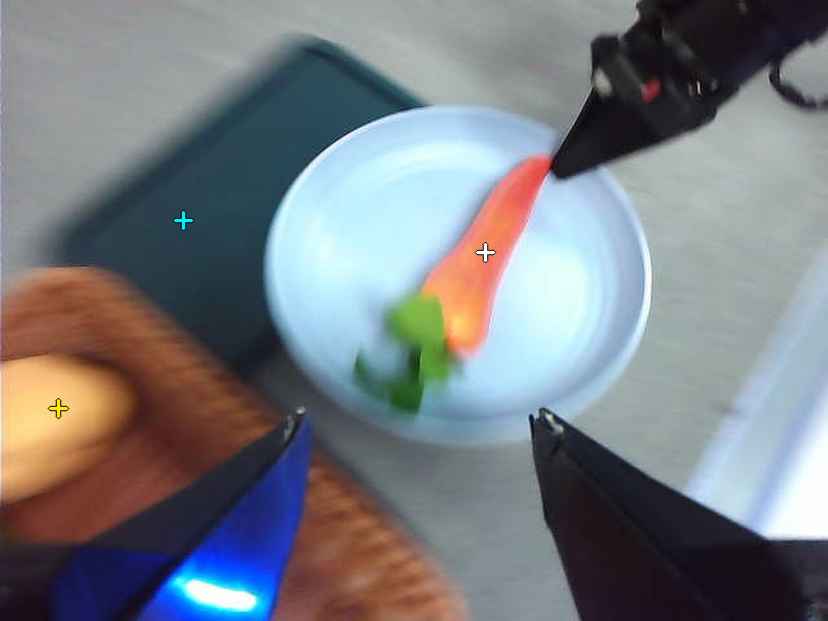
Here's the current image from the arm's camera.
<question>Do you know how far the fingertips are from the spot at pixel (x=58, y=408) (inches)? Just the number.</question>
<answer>9.4</answer>
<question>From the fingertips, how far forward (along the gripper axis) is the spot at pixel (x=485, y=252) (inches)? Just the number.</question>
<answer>8.7</answer>
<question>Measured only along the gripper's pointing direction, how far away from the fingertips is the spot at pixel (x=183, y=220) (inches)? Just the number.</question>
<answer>11.5</answer>
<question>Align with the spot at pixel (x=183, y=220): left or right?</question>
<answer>left</answer>
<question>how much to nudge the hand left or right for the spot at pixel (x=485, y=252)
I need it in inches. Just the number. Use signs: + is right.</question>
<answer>+1.4</answer>
